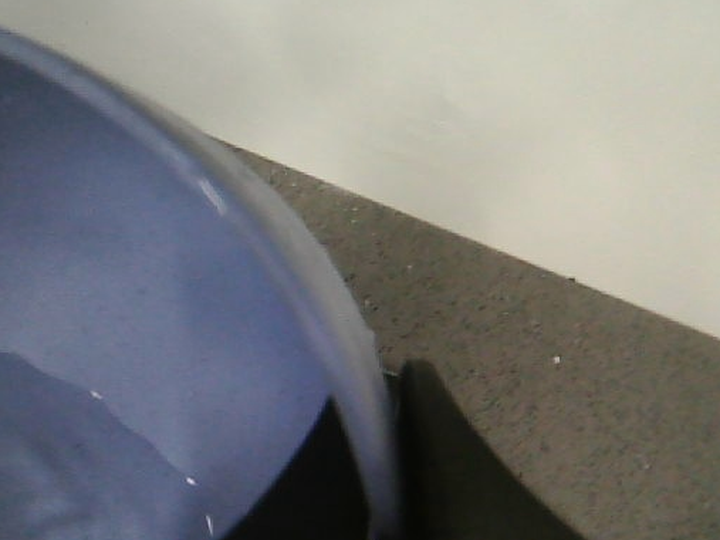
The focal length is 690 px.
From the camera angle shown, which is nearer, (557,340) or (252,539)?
(252,539)

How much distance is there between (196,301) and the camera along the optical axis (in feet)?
0.532

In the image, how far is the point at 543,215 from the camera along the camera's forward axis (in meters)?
0.430

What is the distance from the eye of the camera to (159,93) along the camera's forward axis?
405mm

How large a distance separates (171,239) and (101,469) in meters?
0.056

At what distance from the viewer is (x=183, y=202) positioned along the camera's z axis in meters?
0.157

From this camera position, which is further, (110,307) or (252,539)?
(110,307)

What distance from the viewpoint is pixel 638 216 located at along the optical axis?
0.419 m

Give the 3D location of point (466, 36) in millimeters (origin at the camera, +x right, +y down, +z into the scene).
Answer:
(51, -113, 329)

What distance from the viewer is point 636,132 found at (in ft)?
1.185

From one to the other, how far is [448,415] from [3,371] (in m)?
0.122

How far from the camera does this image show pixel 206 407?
0.163 metres

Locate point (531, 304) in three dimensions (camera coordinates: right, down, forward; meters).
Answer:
(0.110, 0.022, 0.442)

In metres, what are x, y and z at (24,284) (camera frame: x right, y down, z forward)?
(-0.079, 0.003, 0.169)

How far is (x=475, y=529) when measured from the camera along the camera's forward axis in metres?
0.071

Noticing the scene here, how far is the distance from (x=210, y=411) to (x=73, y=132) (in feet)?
0.226

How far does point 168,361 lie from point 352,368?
6.8cm

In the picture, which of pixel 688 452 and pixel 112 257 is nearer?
pixel 112 257

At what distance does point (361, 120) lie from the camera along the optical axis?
391 mm

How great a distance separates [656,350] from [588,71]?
0.212 meters

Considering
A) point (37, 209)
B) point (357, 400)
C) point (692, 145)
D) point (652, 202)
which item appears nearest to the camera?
point (357, 400)

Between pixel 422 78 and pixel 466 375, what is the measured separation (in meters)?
0.171

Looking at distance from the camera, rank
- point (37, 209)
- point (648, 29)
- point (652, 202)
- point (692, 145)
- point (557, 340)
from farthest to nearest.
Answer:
point (557, 340) → point (652, 202) → point (692, 145) → point (648, 29) → point (37, 209)
